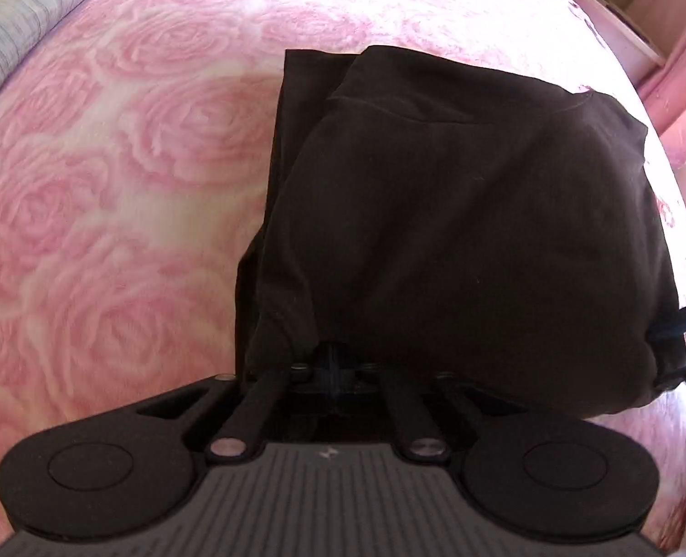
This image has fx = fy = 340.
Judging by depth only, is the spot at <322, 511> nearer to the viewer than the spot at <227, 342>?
Yes
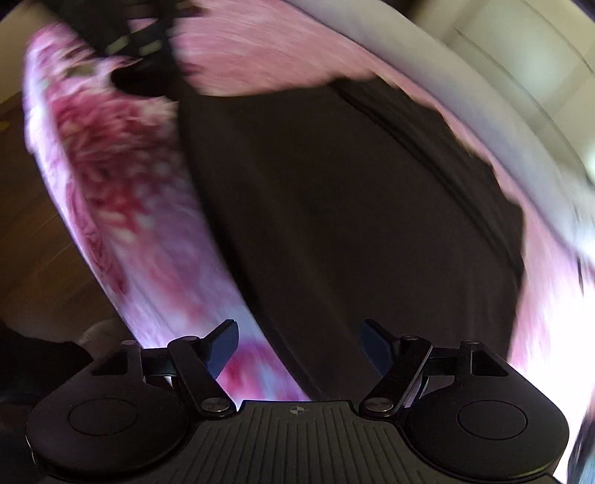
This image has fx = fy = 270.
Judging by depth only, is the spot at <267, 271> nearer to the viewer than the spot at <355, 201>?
Yes
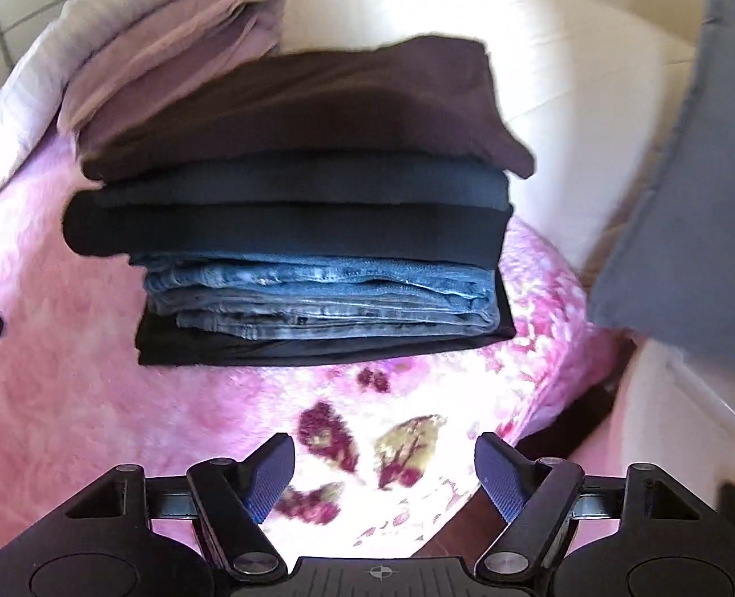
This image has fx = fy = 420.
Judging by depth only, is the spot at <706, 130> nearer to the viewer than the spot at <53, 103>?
Yes
